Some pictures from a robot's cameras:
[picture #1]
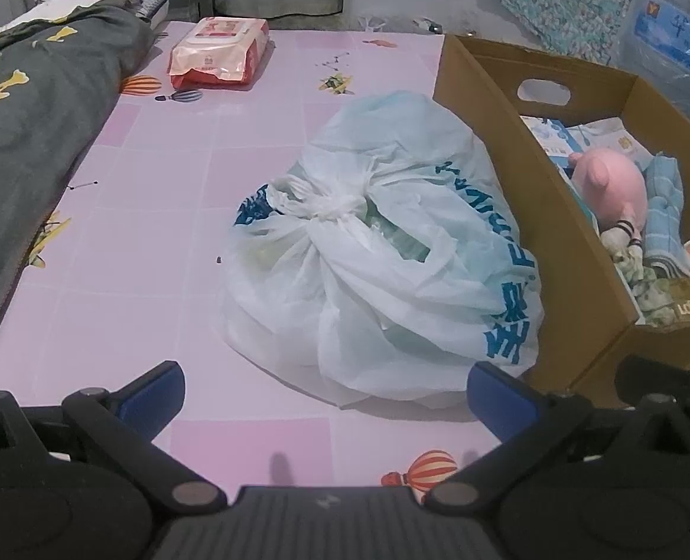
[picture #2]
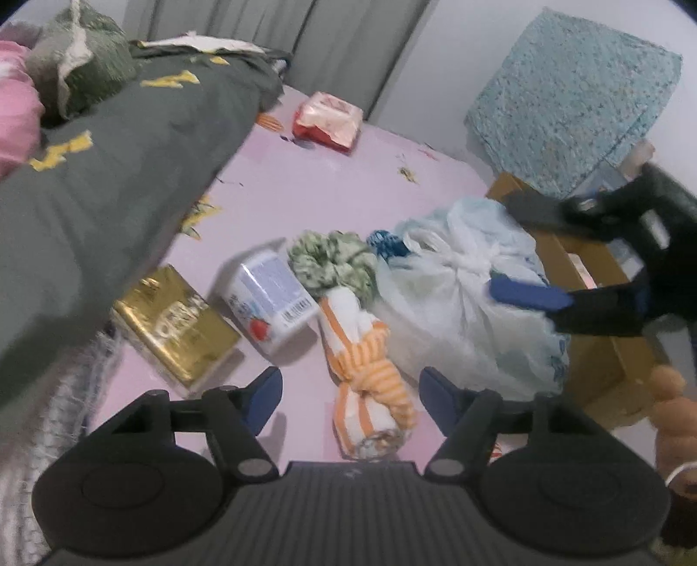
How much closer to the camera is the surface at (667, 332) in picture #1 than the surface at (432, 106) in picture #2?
173.9 centimeters

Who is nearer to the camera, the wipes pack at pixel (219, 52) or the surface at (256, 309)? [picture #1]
The surface at (256, 309)

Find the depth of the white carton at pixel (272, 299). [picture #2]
20.4 centimeters

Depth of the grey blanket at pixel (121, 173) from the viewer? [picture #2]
20.5 centimeters

